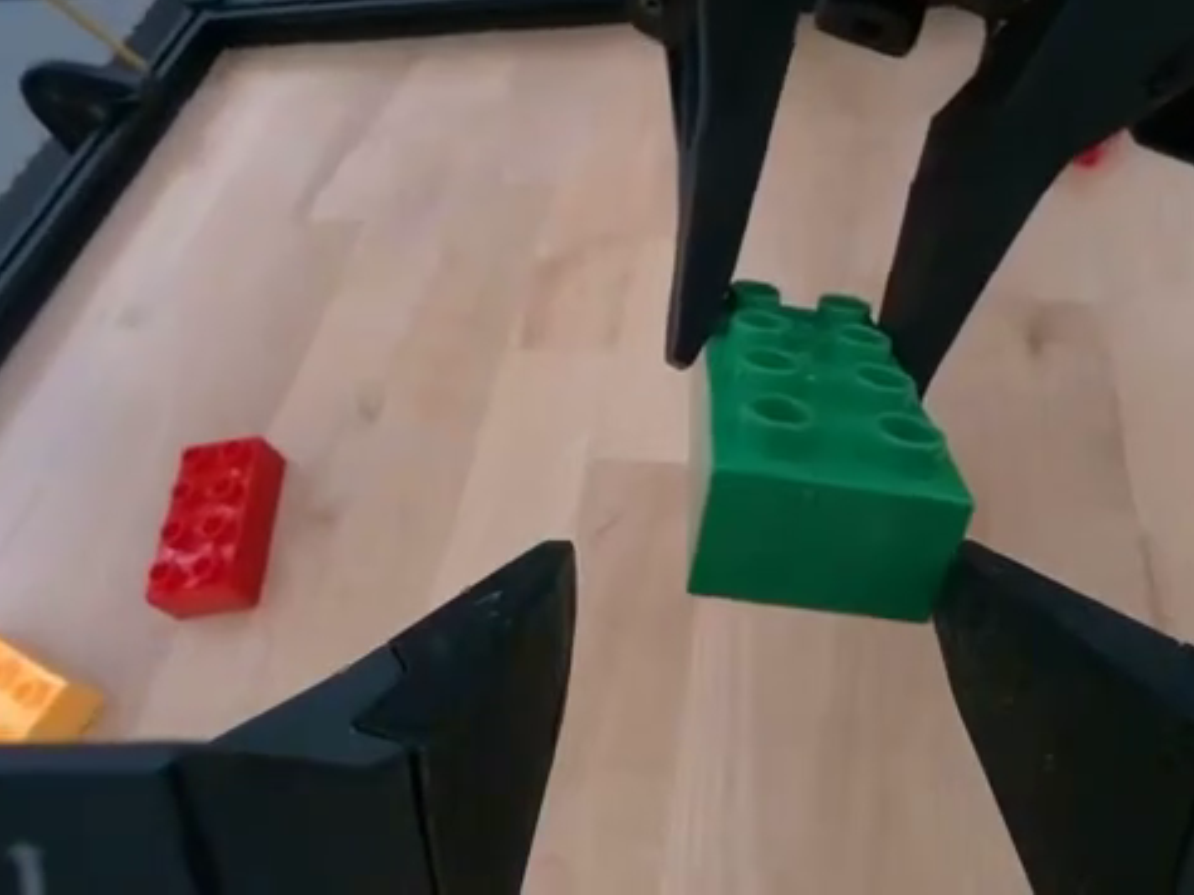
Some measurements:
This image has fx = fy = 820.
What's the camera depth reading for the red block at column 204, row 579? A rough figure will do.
It's 0.28 metres away.
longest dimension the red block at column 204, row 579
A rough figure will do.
around 0.07 metres
